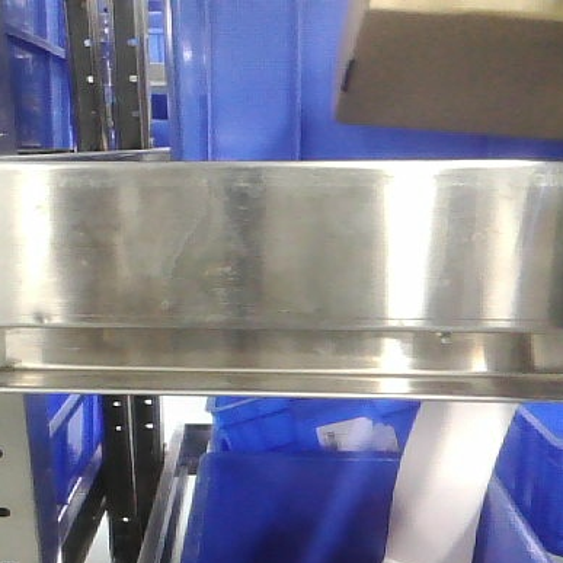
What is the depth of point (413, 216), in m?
0.286
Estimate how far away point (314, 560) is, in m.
0.936
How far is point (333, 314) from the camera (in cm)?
29.8
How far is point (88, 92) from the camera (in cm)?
106.2
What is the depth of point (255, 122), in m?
0.542
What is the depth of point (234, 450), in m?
0.964
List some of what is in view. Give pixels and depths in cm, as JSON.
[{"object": "black perforated rack upright", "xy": [108, 42], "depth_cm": 101.0}, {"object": "stainless steel shelf tray", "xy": [431, 280], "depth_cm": 29.3}]
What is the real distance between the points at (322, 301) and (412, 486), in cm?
64.2
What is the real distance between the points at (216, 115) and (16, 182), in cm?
28.4
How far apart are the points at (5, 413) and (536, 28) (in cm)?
37.7
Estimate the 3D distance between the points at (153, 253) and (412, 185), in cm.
10.8
